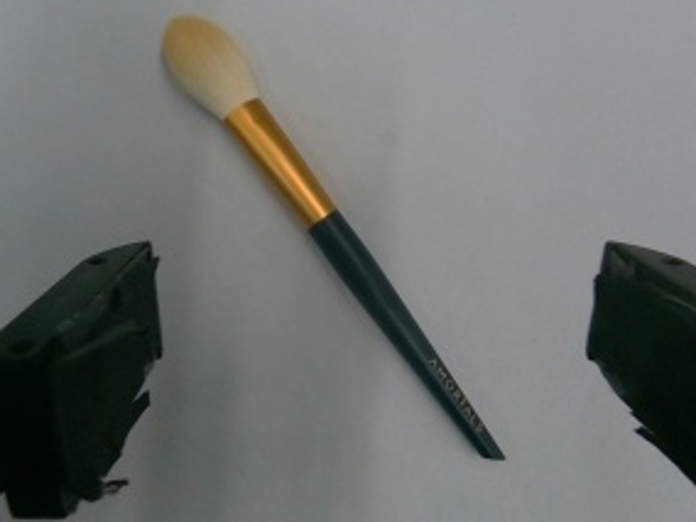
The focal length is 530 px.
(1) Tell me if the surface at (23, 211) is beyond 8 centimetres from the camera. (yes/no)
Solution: Yes.
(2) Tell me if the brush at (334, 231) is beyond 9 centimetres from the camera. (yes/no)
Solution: Yes.
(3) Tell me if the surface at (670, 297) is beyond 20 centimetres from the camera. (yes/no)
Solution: No.
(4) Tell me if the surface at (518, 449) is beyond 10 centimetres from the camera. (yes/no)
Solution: Yes.
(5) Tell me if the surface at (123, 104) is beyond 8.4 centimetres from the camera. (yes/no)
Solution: Yes.
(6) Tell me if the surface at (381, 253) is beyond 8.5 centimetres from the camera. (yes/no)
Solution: Yes.
